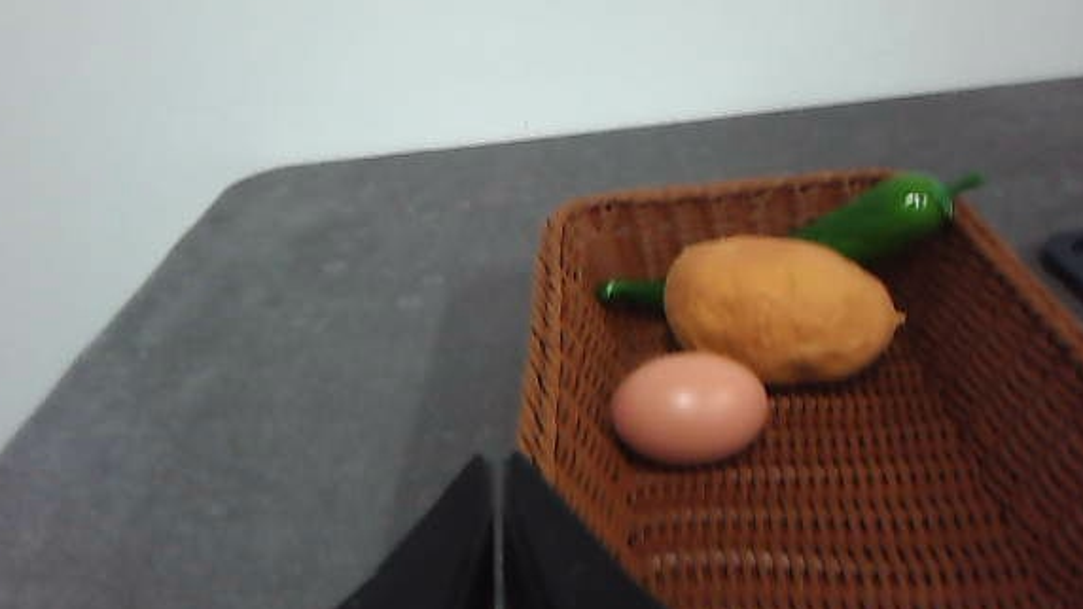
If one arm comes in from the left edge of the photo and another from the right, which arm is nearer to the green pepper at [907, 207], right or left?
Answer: Right
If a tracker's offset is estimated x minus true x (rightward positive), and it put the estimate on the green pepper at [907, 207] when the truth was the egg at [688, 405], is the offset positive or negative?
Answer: Positive
